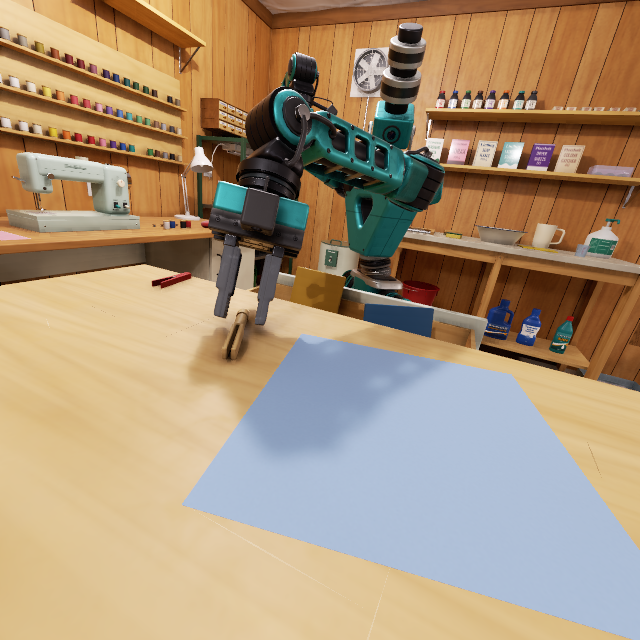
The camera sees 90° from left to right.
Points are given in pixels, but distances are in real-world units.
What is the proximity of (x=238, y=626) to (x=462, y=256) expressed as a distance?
224.9cm

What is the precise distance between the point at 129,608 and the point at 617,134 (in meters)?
3.040

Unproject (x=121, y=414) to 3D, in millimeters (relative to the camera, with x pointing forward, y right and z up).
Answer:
(201, -126, -60)

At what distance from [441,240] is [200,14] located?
215.3 centimetres

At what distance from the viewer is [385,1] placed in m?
2.270

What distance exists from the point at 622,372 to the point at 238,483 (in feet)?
10.550

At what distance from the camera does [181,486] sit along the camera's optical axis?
159 mm

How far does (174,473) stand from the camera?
16.5 centimetres

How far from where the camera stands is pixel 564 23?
1981mm

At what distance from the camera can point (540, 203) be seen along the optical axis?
2284 millimetres

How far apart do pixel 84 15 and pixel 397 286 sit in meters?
1.983

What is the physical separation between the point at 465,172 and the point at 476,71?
0.649 metres

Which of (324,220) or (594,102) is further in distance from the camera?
(324,220)

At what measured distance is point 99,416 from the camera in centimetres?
19.7

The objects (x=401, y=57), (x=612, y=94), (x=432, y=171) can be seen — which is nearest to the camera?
(x=432, y=171)

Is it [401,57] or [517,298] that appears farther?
[517,298]

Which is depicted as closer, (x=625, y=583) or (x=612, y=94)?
(x=625, y=583)

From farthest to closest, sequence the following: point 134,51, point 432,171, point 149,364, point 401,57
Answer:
point 134,51 → point 401,57 → point 432,171 → point 149,364

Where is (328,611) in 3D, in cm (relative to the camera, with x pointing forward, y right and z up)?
(11.8, 0.3, -10.8)

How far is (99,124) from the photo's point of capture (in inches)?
65.95

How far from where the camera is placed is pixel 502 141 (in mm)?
2271

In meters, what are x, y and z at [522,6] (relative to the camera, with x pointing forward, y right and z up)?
(2.024, 1.298, 2.009)

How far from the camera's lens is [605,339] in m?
1.908
